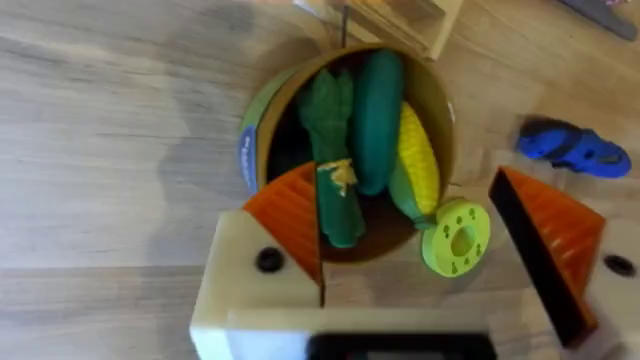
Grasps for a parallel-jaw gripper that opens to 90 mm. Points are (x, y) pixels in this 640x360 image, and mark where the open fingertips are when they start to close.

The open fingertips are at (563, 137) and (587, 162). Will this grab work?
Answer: No

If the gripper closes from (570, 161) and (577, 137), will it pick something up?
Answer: No

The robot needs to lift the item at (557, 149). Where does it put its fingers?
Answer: [[564, 175], [578, 121]]

